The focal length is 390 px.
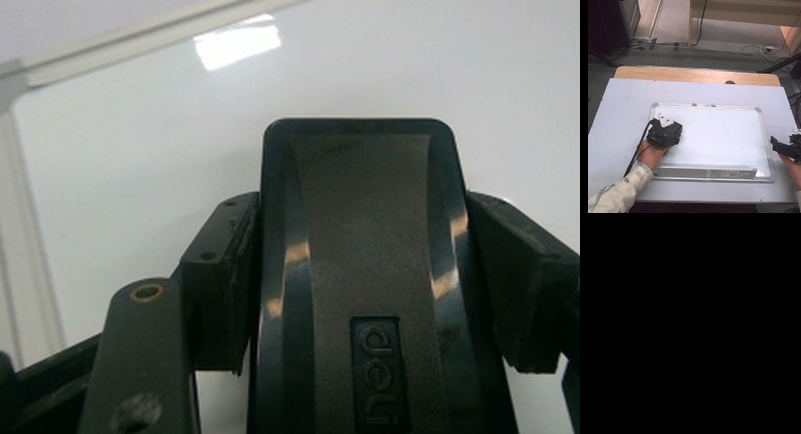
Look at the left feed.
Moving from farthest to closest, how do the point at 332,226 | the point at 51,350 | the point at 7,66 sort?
the point at 7,66, the point at 51,350, the point at 332,226

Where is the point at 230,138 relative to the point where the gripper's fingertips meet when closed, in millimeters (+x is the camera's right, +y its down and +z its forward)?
(-39, -33, 25)

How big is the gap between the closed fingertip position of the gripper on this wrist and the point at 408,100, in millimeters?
63

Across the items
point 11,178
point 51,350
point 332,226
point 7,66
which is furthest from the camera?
point 7,66

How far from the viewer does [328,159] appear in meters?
0.091

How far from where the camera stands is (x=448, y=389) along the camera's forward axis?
66 mm

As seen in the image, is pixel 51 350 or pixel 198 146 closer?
pixel 51 350

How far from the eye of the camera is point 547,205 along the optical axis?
0.390 ft

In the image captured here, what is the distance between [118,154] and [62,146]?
0.064ft

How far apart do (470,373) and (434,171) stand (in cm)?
4.5

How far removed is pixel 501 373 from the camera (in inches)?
2.74

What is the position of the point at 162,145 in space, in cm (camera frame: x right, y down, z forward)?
(-4.3, -2.4, 13.6)

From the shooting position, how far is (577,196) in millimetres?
120

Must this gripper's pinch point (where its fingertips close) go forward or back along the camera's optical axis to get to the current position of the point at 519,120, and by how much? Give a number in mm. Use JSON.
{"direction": "forward", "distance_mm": 23}

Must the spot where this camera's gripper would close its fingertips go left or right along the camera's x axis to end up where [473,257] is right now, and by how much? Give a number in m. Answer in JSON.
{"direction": "right", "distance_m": 0.021}

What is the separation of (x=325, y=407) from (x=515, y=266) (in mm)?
43

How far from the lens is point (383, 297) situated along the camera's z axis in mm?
75

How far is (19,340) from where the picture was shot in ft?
0.346

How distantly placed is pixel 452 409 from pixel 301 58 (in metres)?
0.131

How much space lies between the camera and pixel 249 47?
0.156 meters

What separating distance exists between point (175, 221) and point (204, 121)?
0.129 feet

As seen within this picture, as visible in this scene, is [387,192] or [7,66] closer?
[387,192]

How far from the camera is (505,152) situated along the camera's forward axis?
12.9cm

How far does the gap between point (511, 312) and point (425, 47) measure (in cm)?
12.0

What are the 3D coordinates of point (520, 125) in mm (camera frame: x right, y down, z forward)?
(82, -33, 133)

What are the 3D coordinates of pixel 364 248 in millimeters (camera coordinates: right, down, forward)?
(16, 7, 80)

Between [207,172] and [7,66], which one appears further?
[7,66]
